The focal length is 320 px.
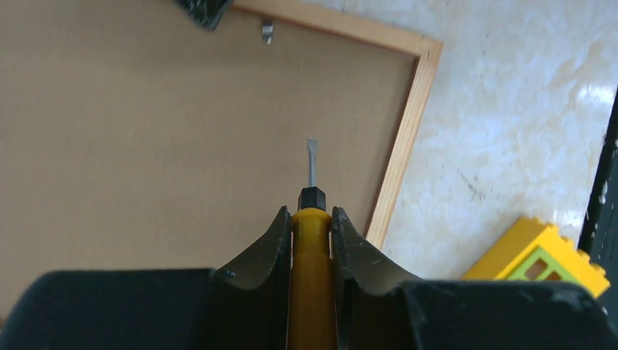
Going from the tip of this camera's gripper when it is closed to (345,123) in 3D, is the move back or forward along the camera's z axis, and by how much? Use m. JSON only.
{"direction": "forward", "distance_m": 0.098}

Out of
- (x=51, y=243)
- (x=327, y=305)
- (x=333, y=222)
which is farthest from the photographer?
(x=51, y=243)

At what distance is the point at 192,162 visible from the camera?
0.254 m

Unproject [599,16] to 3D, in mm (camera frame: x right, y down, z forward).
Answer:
(219, -121, 240)

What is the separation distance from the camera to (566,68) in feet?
0.800

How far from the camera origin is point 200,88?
0.249 m

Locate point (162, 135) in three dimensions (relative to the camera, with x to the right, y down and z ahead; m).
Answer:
(-0.122, -0.032, 0.253)

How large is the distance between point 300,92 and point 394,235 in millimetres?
140

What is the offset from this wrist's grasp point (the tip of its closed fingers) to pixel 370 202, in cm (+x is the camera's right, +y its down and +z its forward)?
(4.5, 0.3, 10.3)

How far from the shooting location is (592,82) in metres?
0.244

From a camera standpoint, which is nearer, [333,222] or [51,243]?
[333,222]

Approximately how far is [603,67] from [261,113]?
0.269m

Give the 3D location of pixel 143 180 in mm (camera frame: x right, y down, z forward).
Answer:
(-140, 5, 257)

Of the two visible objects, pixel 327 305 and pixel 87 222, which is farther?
pixel 87 222

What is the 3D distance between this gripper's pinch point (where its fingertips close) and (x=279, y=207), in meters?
0.110

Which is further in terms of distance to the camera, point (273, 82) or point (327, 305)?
point (273, 82)

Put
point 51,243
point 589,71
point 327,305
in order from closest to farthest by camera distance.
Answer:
point 327,305
point 589,71
point 51,243

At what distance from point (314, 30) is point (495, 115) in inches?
6.21

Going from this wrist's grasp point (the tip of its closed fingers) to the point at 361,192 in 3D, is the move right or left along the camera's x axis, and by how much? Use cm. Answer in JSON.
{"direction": "right", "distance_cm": 3.8}

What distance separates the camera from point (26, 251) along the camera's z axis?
0.876 feet

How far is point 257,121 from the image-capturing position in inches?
9.83

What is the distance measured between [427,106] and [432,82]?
0.024 metres

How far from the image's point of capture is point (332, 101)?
24.6 cm

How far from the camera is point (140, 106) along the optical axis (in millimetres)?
251

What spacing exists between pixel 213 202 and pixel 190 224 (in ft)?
0.088

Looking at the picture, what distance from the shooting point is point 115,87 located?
0.251 meters

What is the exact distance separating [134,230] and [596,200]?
37.9cm
